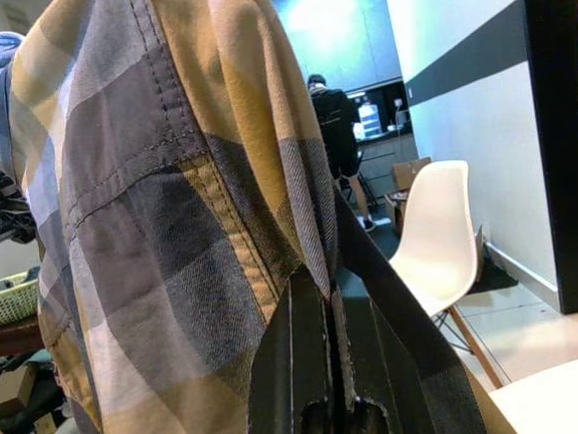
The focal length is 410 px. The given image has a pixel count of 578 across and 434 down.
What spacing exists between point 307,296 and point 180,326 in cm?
5.2

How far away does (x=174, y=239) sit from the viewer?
12.0 centimetres

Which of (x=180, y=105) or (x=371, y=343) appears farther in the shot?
(x=180, y=105)

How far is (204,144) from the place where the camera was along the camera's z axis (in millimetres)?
111

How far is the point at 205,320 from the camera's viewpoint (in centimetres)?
11.8

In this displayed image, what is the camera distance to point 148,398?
0.425ft

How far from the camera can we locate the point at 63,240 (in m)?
0.184

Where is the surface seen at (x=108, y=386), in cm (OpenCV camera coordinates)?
(-6.1, 5.8, 13.7)

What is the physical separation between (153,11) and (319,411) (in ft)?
0.358

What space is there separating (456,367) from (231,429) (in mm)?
67

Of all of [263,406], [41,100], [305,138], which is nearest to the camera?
[263,406]

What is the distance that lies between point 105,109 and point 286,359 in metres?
0.099

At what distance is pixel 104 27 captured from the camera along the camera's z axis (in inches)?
4.81

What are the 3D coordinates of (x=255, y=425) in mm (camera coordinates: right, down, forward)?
(-5, 34, 66)

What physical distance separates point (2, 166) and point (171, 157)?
16.0cm

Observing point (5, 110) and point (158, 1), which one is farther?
point (5, 110)

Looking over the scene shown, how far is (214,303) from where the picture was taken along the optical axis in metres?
0.117

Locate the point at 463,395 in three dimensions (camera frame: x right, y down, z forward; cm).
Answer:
(4.7, 4.8, 10.8)

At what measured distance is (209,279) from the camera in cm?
11.7

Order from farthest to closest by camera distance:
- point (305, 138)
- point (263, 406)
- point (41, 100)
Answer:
point (41, 100) → point (305, 138) → point (263, 406)

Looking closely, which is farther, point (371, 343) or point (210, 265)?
point (210, 265)

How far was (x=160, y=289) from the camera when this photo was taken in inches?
4.91

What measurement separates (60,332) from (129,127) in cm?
19.1
